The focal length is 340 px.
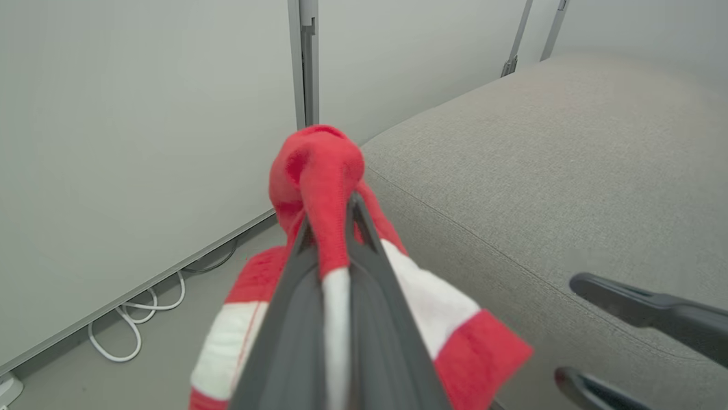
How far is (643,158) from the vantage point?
523 mm

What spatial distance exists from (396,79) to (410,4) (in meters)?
0.197

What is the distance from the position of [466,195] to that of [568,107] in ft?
1.177

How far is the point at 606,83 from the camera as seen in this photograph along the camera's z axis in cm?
76.4

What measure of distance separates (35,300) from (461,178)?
0.700 m

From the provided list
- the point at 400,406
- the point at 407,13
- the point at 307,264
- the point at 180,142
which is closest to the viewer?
the point at 400,406

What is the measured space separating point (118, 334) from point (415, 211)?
2.083 feet

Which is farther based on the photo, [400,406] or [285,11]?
[285,11]

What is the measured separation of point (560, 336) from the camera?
1.239ft

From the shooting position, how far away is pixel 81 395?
56.4 cm

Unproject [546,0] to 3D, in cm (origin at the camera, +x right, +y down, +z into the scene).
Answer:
(70.3, -78.4, 124.7)

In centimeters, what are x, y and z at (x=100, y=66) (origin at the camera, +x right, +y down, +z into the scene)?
(-36.5, -19.0, 42.2)

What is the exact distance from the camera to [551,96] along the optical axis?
692mm

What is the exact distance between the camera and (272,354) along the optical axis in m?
0.059

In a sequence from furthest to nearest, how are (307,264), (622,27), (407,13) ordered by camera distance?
(622,27)
(407,13)
(307,264)

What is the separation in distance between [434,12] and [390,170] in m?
0.632

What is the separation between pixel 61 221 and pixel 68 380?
0.316m

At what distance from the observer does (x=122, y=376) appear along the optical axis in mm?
596

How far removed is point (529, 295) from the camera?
0.396 m

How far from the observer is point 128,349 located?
0.631 metres

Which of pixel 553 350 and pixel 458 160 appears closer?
pixel 553 350

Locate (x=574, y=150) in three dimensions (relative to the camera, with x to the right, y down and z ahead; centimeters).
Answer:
(32.8, -8.5, 53.2)

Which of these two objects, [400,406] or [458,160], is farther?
[458,160]
